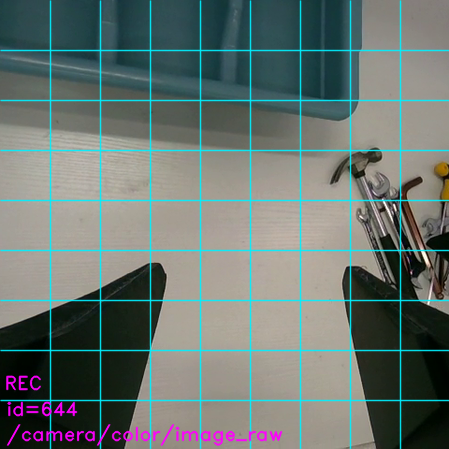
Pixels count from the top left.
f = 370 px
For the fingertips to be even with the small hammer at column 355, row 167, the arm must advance 28.4 cm.
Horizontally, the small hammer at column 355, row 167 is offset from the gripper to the right.
